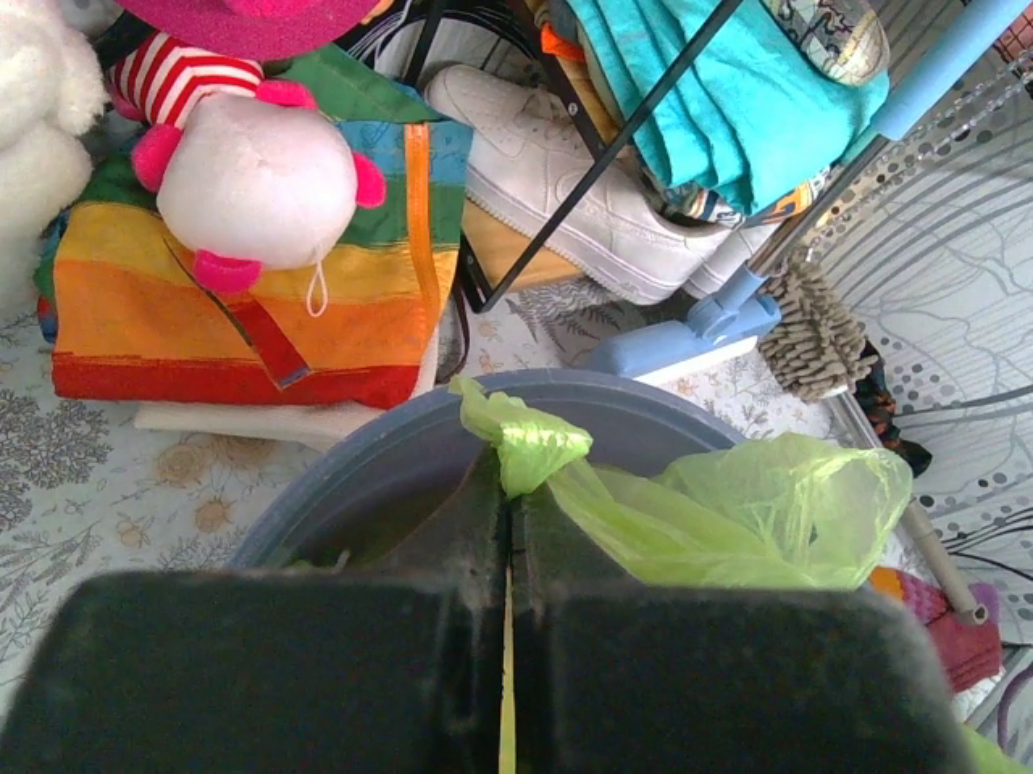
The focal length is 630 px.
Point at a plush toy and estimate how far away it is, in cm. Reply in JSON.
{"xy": [260, 184], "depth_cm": 37.9}
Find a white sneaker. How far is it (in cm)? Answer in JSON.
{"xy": [528, 153], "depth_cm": 51.9}
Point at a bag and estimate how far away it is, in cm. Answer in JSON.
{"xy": [141, 334], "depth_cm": 36.9}
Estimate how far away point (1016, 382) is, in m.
0.652
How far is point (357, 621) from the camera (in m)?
0.033
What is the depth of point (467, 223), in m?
0.536
